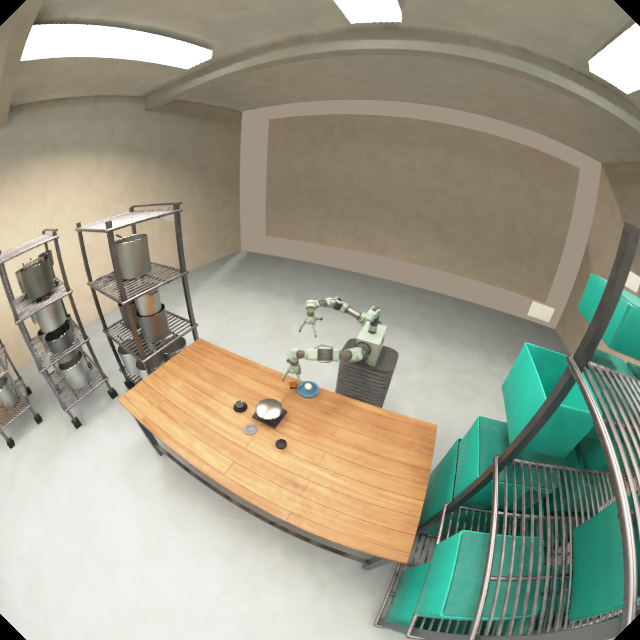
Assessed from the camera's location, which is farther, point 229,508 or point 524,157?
point 524,157

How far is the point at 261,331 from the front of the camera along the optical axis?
392.8 centimetres

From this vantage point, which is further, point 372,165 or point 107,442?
point 372,165

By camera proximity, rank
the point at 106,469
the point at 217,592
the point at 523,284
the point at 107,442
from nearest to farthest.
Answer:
the point at 217,592, the point at 106,469, the point at 107,442, the point at 523,284

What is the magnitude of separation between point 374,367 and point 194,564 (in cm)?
211.5

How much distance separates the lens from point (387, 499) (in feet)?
3.853

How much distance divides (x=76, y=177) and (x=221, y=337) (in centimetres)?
394.6

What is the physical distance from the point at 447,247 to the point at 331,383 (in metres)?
5.987

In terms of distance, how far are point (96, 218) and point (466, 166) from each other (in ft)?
28.653

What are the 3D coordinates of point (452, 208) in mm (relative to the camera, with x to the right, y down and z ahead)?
(3752, -3158, 6297)

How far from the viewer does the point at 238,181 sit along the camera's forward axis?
254.70 inches

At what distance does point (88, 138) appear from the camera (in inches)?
95.43

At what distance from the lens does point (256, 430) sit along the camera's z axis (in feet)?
5.039

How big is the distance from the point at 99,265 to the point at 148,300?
10.700 feet

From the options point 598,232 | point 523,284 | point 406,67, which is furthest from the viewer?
point 523,284

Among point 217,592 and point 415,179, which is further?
point 415,179

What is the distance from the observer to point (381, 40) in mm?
1611

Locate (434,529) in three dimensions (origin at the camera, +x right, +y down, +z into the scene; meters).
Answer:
(0.866, 1.584, 1.397)

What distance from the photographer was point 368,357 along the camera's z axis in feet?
6.175

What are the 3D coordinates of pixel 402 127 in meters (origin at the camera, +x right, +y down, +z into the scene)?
(2.332, -5.441, 5.746)

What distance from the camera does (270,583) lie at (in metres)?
1.162

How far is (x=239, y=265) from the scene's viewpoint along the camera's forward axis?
640.3 cm

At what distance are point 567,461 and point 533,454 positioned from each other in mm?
392
